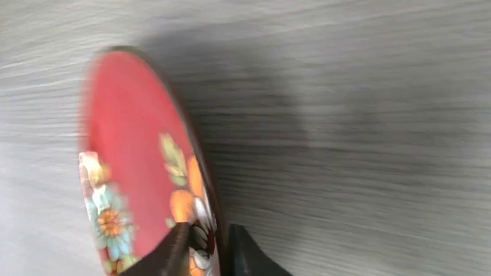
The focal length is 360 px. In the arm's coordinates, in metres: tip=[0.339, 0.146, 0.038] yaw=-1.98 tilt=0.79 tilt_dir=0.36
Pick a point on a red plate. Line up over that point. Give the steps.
Red plate: at (145, 179)
Where the gripper would land: (243, 210)
Offset right in the picture ≈ -0.047 m
Offset up in the picture ≈ 0.011 m
Picture right, in the arm's axes = (cos(yaw), sin(yaw)) = (cos(-1.98), sin(-1.98)) = (-0.398, -0.917)
Picture up, in the arm's axes = (-sin(yaw), cos(yaw)) = (0.917, -0.398)
Move = offset right × picture right + offset up × picture up = -0.047 × (-0.398, -0.917) + 0.011 × (0.917, -0.398) = (0.029, 0.039) m
Goal = tip + move = (0.339, 0.146) + (0.029, 0.039) = (0.368, 0.185) m
Distance to move = √(0.029² + 0.039²) = 0.049 m
Lined up before the move (within 0.02 m)? 0.049 ≥ 0.02, so no
